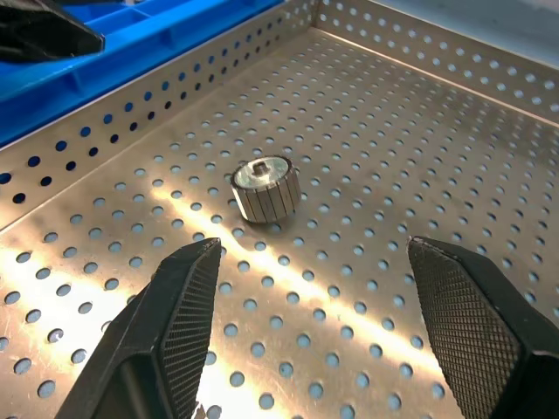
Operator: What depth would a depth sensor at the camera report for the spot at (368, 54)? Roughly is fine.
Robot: 35 cm
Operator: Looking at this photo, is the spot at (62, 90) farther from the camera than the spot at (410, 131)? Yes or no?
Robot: no
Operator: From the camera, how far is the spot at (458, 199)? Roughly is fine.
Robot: 24 cm
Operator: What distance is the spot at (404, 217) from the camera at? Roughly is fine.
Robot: 22 cm
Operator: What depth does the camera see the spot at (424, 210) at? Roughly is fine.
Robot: 23 cm
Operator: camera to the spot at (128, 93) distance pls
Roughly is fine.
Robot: 22 cm
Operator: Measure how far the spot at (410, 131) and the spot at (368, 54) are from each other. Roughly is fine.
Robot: 12 cm
